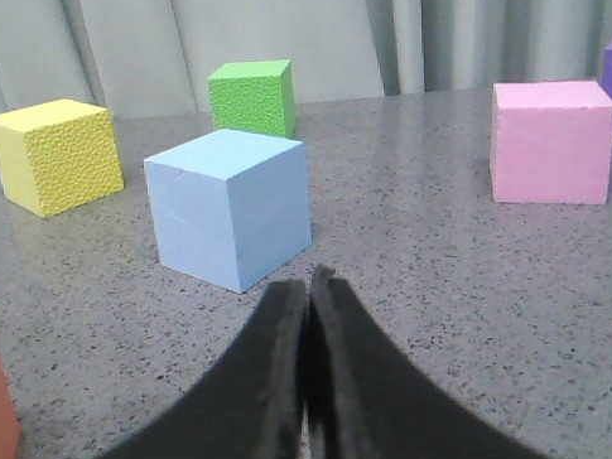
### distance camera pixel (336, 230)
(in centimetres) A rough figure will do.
36 centimetres, roughly.

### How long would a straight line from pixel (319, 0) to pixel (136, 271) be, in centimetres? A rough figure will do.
Somewhere around 37 centimetres.

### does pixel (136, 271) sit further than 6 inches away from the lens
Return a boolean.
True

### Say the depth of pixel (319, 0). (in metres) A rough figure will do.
It's roughly 0.59 metres from the lens.

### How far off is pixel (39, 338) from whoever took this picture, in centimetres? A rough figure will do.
29 centimetres or so.

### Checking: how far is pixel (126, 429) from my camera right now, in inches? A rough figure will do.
9 inches, roughly.

